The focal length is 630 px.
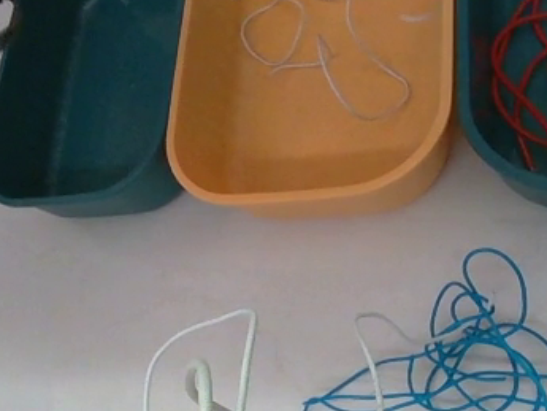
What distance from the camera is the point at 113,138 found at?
1.576ft

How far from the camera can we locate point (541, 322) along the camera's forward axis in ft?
1.072

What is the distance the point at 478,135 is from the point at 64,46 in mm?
364

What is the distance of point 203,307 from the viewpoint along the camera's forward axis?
0.403 m

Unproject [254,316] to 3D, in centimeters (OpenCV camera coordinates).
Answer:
(-1.2, 6.8, 38.1)

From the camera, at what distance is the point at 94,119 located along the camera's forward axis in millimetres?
496

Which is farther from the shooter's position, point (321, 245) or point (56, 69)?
point (56, 69)

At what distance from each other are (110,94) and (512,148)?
0.993 ft

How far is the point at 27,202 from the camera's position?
409mm

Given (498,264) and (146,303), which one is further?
(146,303)

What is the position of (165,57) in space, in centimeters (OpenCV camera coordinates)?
(-8.5, -11.5, 48.7)

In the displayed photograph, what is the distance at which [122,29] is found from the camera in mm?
517

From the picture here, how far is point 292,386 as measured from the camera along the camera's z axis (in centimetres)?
36.3

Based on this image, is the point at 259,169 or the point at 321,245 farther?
the point at 259,169

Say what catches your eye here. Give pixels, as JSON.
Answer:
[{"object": "blue cables", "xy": [489, 370]}]

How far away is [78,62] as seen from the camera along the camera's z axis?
52.5 cm

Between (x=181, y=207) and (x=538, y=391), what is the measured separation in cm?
24.6
